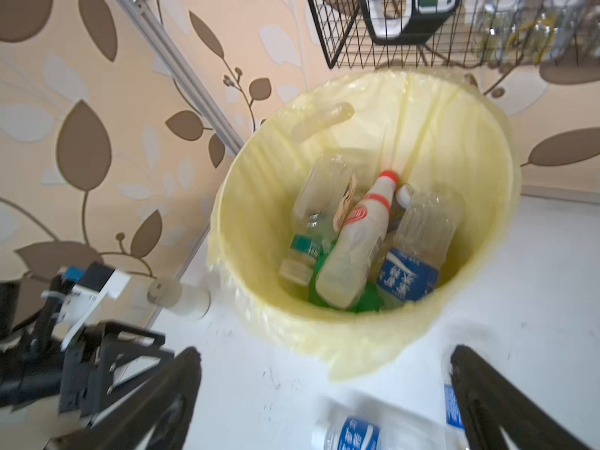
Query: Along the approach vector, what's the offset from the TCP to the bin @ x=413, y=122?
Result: The bin @ x=413, y=122 is 25.5 centimetres ahead.
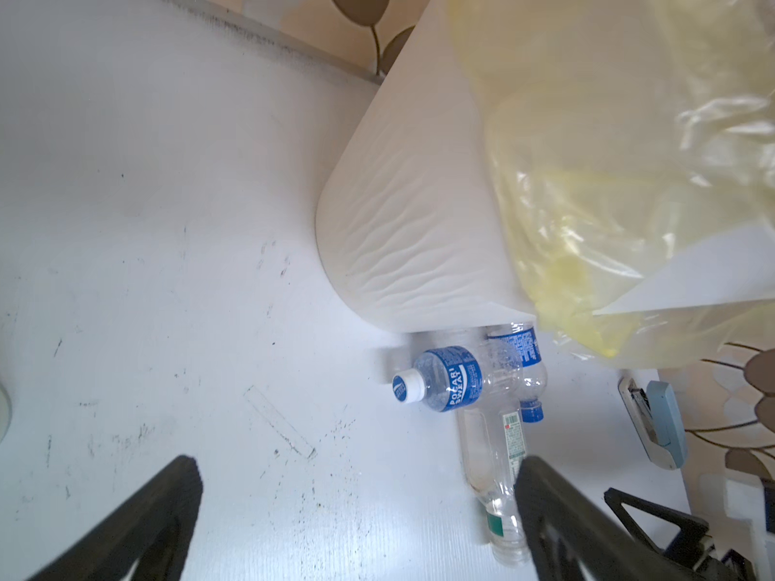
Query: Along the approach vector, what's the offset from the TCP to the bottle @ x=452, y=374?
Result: The bottle @ x=452, y=374 is 19.5 centimetres ahead.
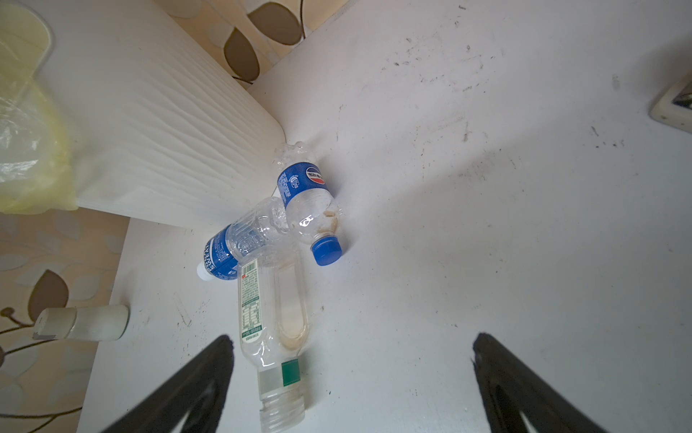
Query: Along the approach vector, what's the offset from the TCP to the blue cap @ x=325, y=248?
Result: The blue cap @ x=325, y=248 is 15.2 centimetres ahead.
